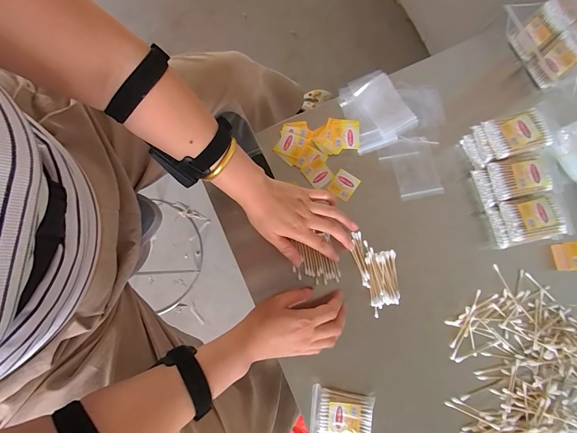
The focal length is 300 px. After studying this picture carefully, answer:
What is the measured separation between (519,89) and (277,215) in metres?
0.478

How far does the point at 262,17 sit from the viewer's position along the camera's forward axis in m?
1.026

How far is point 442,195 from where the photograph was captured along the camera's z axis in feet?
1.565

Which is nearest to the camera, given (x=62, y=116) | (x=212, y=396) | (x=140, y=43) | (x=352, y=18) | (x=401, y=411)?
(x=140, y=43)

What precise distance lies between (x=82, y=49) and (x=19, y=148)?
0.335ft

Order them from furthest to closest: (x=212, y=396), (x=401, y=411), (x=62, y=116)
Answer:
1. (x=401, y=411)
2. (x=62, y=116)
3. (x=212, y=396)

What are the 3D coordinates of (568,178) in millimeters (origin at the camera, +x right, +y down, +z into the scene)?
(438, -59, 476)

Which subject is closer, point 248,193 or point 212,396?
point 212,396

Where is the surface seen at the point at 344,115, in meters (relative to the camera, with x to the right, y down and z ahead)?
(0.094, -0.169, 0.511)

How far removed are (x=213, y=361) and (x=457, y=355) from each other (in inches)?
13.55

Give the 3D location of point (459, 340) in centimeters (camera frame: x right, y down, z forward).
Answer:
(24.8, 17.9, 44.0)

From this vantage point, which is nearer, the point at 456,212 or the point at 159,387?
the point at 159,387

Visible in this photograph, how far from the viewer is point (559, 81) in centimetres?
48.3

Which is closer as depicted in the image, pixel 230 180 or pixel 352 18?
pixel 230 180

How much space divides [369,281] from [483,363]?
0.641 ft

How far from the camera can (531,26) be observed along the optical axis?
0.477 meters

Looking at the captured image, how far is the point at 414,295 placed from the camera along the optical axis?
469mm

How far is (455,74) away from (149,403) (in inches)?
28.01

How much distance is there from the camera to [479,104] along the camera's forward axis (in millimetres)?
573

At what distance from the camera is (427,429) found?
0.426m

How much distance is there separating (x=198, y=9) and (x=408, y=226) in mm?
1129

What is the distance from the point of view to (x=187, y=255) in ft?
3.029

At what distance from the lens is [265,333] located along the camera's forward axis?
37.8 centimetres
